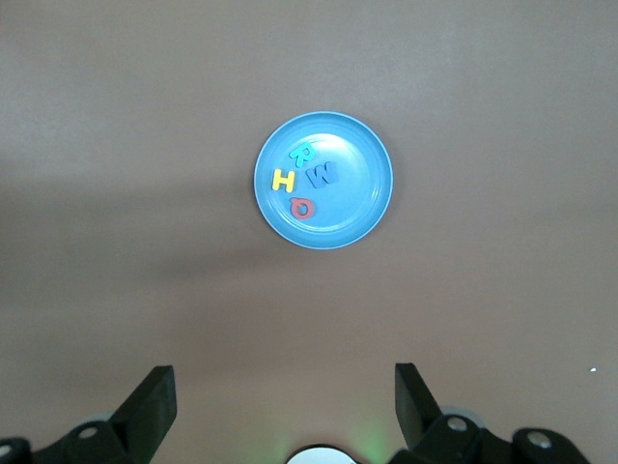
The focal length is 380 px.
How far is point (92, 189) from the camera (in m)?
0.557
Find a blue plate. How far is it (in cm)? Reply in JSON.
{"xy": [356, 202], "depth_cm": 55.5}
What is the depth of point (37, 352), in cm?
63.3
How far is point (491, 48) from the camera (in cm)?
50.6
